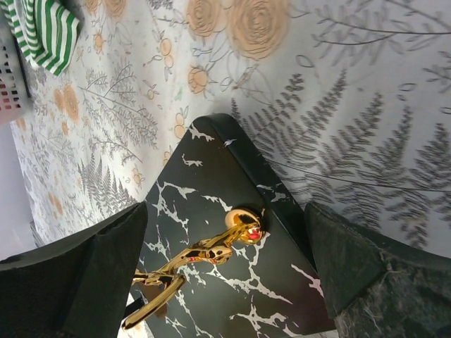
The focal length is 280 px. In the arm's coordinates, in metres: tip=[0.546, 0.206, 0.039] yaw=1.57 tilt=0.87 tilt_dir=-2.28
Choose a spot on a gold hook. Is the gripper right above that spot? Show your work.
Gold hook: at (215, 250)
Going straight down, the gripper lands at: (242, 198)
Gap right in the image ≈ -0.004 m
Gap up in the image ≈ -0.028 m
Image right, in the arm's axes = (cos(yaw), sin(yaw)) = (cos(1.57), sin(1.57)) = (0.001, 1.000)
Image up, in the arm's axes = (-sin(yaw), cos(yaw)) = (-1.000, 0.001)
Move = gap right * image right + gap up * image up = -0.004 * (0.001, 1.000) + (-0.028) * (-1.000, 0.001) = (0.028, -0.004) m
Target = tip + move = (0.546, 0.206) + (0.028, -0.004) = (0.574, 0.202) m
Length of the move = sqrt(0.028^2 + (-0.004)^2) = 0.028 m
Lined up (within 0.02 m)? 0.028 >= 0.02, so no
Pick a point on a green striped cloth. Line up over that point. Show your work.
Green striped cloth: at (43, 26)
Going straight down, the gripper lands at: (242, 198)
Gap right in the image ≈ -0.251 m
Gap up in the image ≈ 0.112 m
Image right, in the arm's axes = (cos(yaw), sin(yaw)) = (cos(1.57), sin(1.57)) = (0.001, 1.000)
Image up, in the arm's axes = (-sin(yaw), cos(yaw)) = (-1.000, 0.001)
Move = gap right * image right + gap up * image up = -0.251 * (0.001, 1.000) + 0.112 * (-1.000, 0.001) = (-0.112, -0.251) m
Target = tip + move = (0.546, 0.206) + (-0.112, -0.251) = (0.434, -0.045) m
Length of the move = sqrt((-0.112)^2 + (-0.251)^2) = 0.275 m
Lined up to begin with (within 0.02 m)? 0.275 >= 0.02, so no
